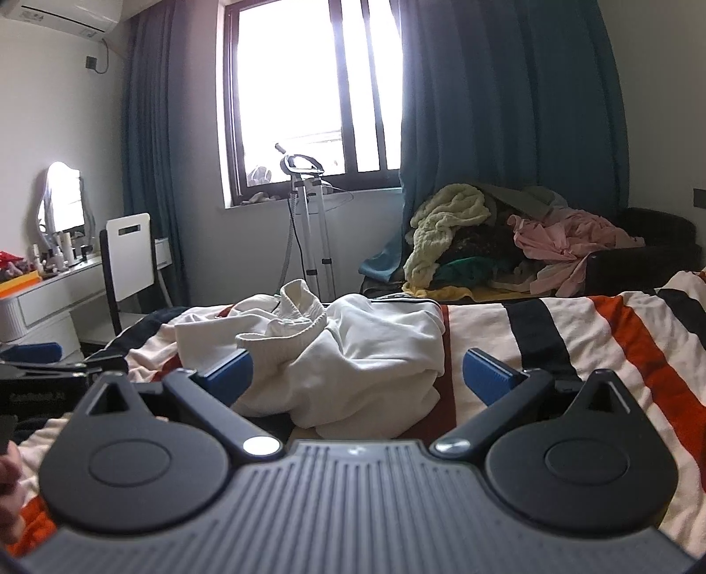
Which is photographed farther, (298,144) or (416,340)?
(298,144)

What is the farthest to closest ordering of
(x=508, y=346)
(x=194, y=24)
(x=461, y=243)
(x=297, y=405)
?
1. (x=194, y=24)
2. (x=461, y=243)
3. (x=508, y=346)
4. (x=297, y=405)

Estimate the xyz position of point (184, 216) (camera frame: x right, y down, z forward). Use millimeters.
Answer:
(-1115, -377, 1844)

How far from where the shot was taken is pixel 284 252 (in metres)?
1.837

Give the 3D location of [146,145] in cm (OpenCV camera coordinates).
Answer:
(-137.6, -84.0, 165.7)

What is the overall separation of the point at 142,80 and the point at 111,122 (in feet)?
1.130

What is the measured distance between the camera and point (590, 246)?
3.562 feet

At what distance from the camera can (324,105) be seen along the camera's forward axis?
1762 millimetres

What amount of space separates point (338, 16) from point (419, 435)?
217.8 cm

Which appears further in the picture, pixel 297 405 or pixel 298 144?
pixel 298 144

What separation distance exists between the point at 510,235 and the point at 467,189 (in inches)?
13.13

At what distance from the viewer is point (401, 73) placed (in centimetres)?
146.7

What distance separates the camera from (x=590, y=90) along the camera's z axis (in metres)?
1.313

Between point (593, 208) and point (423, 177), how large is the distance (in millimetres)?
1027

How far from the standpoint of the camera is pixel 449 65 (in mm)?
1412

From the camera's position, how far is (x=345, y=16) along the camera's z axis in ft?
5.136

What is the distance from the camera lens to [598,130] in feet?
4.536

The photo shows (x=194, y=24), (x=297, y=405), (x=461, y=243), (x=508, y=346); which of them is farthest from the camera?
(x=194, y=24)

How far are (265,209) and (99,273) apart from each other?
0.990 metres

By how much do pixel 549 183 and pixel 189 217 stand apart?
212.6 centimetres

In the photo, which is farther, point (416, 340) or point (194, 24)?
point (194, 24)

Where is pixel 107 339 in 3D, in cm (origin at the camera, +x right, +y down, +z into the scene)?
(-120.3, 29.8, 119.8)

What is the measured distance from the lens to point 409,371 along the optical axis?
15.58 inches
